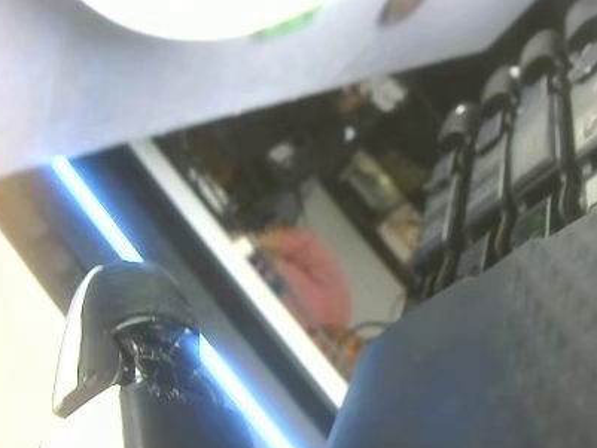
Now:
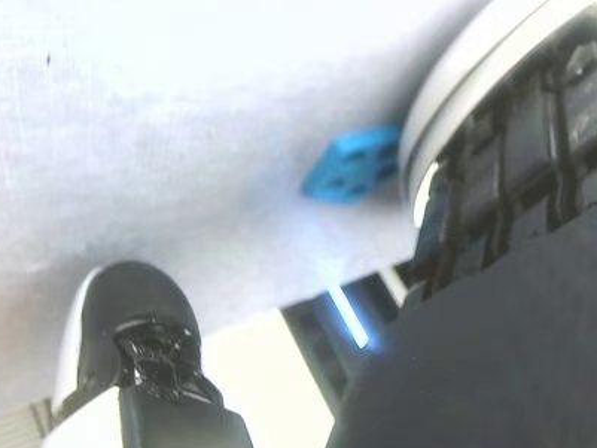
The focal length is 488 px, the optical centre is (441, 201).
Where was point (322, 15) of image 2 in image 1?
out of view
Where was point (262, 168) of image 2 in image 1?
out of view
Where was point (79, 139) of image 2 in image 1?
out of view
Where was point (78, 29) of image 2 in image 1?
out of view
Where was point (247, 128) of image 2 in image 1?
out of view
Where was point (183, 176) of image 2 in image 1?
out of view
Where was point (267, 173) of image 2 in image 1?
out of view
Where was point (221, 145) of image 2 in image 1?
out of view
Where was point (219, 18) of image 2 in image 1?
out of view
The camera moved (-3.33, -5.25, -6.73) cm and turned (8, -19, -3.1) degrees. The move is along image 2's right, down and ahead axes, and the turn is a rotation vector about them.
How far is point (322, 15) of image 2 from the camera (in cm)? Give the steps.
Same point in image 1: out of view, so can't triangulate
Estimated depth ≈ 14.3 cm
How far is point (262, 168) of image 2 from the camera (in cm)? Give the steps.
Same point in image 1: out of view, so can't triangulate
Estimated depth ≈ 19.0 cm
